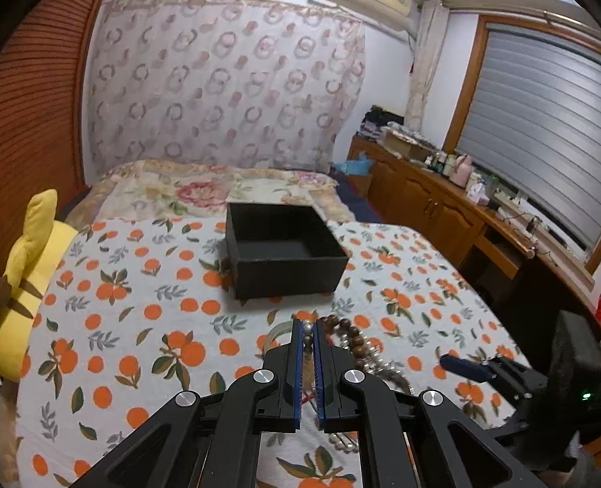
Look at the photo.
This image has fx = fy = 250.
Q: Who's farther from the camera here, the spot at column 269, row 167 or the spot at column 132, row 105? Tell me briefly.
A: My answer is the spot at column 269, row 167.
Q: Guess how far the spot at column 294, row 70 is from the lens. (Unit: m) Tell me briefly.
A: Estimated at 1.72 metres.
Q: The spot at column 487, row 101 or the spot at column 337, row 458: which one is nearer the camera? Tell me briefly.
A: The spot at column 337, row 458 is nearer.
